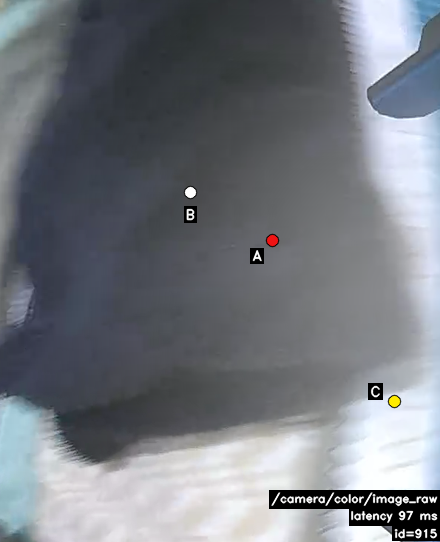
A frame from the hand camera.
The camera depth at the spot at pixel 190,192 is 209 mm.
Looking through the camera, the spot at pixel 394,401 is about 193 mm away.
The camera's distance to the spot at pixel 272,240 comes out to 197 mm.
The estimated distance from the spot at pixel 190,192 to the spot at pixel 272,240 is 45 mm.
